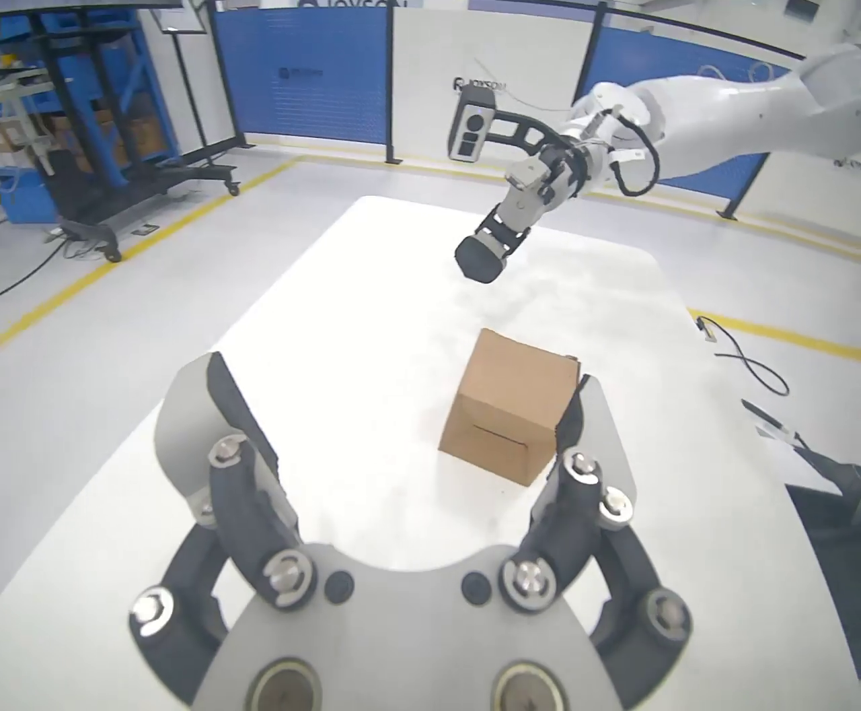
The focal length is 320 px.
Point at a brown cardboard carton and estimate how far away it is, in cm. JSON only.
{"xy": [514, 418], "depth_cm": 22.1}
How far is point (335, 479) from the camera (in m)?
0.252
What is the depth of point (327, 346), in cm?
35.5
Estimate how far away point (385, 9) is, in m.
2.153
